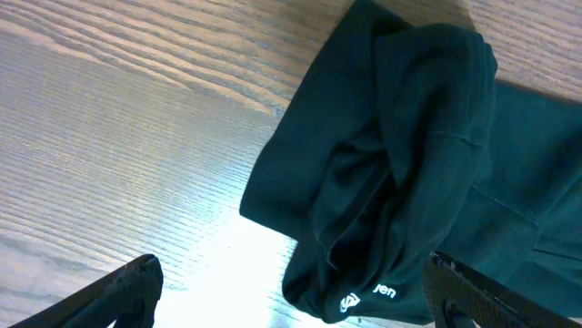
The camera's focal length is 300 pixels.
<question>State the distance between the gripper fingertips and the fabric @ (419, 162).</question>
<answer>~6.3 in</answer>
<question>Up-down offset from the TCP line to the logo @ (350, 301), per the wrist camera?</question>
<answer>5.1 in down</answer>
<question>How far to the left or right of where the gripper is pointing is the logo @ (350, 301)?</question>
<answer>1.8 in right</answer>
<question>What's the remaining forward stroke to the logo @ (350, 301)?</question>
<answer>~3.7 in</answer>
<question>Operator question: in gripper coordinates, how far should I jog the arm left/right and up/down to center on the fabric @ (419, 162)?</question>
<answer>3.7 in right, then 0.9 in down</answer>
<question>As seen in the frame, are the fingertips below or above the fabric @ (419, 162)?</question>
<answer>below</answer>
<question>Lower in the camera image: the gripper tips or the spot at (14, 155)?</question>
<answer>the gripper tips</answer>
